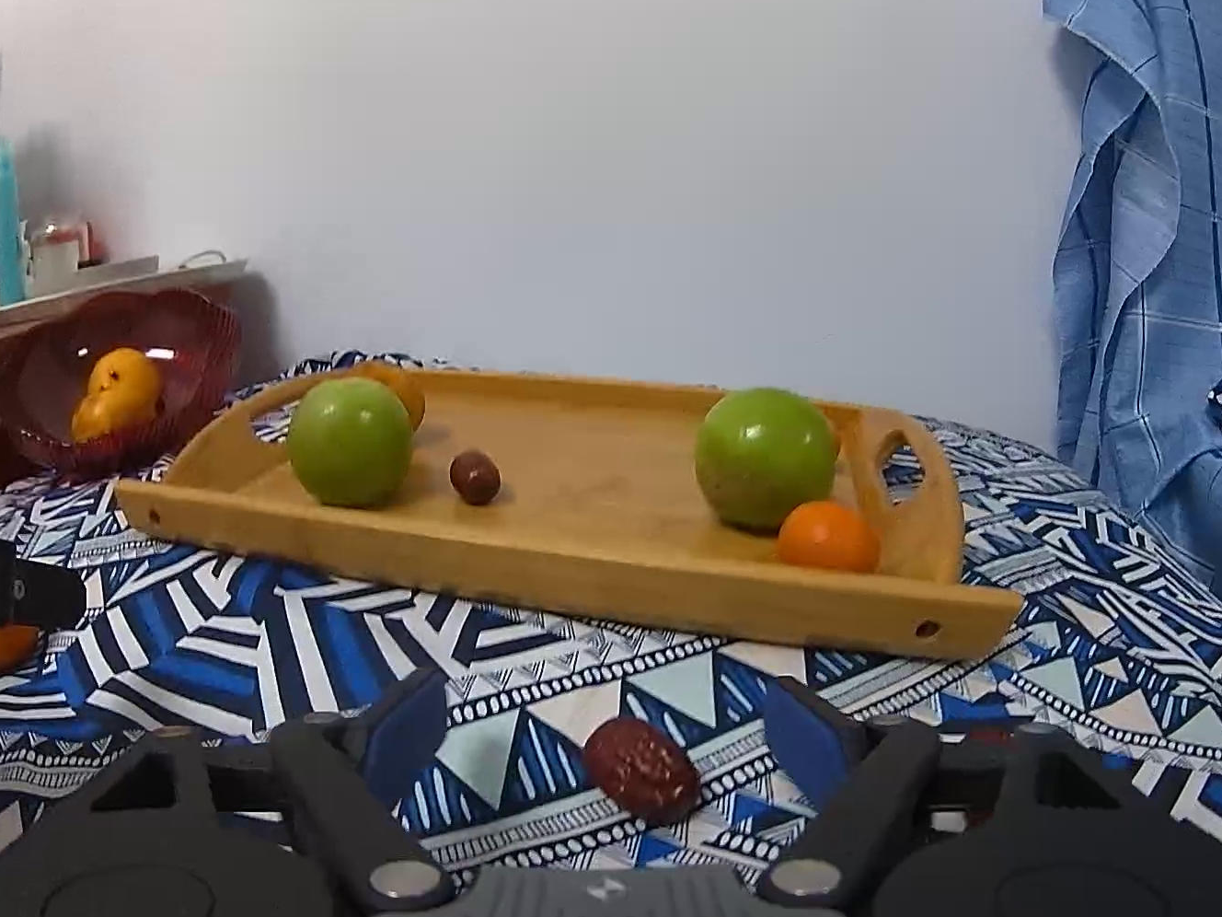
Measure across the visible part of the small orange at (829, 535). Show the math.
Physical span ≈ 3.5 cm
Edge pixels: (779, 530), (879, 540)
Span in pixels = √((879 - 779)² + (540 - 530)²) = 100 px
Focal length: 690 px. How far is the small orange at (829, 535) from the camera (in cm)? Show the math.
Depth = focal length · physical span / span in pixels = 690 · 3.5 / 100 = 24.1 cm
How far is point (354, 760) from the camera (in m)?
0.087
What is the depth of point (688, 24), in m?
0.561
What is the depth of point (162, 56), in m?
0.644
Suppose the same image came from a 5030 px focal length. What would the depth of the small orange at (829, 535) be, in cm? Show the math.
Depth = focal length · physical span / span in pixels = 5030 · 3.5 / 100 = 176.1 cm
